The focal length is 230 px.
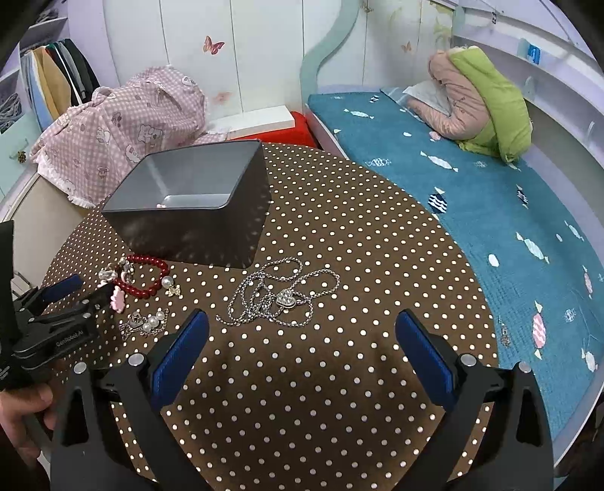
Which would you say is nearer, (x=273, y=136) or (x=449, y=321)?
(x=449, y=321)

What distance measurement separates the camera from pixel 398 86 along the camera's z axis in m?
1.245

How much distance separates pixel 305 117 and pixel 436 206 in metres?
1.037

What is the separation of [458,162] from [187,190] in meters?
0.999

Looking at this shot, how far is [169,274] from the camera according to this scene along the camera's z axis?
0.619 feet

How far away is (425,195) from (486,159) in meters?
0.588

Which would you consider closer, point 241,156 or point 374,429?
point 374,429

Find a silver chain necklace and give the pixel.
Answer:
[279,298]

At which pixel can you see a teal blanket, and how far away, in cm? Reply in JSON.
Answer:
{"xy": [490, 211], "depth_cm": 59.5}

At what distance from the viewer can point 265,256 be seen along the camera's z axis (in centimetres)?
19.6

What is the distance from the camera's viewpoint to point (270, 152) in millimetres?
301

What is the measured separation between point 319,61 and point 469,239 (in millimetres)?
1256

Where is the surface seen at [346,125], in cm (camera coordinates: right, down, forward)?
(20.6, -55.3, 95.3)

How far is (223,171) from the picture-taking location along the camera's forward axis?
22.1 cm

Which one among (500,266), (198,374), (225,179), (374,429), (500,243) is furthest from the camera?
(500,243)

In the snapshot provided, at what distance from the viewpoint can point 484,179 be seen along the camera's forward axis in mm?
707

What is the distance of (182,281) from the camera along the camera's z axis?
184mm

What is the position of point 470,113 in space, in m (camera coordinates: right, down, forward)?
(0.762, -0.599, 0.712)

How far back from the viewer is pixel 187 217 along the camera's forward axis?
14.5 centimetres
